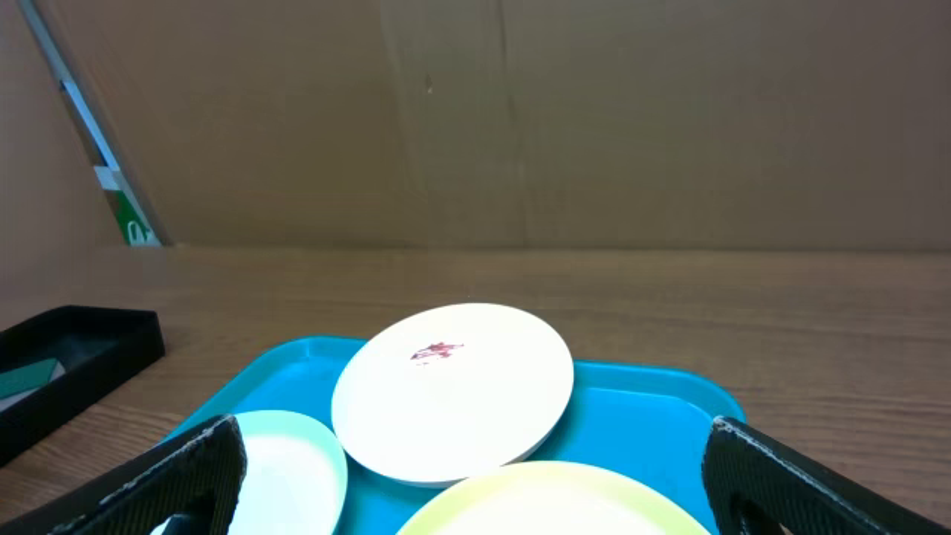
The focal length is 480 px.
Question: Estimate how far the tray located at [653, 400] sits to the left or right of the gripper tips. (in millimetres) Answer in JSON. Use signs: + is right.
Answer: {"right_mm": 135}

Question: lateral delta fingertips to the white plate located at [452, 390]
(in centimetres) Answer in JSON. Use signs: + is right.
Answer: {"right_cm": -1.7}

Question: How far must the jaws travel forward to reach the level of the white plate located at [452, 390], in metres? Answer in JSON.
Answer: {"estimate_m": 0.246}

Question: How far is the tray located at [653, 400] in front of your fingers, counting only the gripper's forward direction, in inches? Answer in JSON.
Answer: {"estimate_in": 8.4}

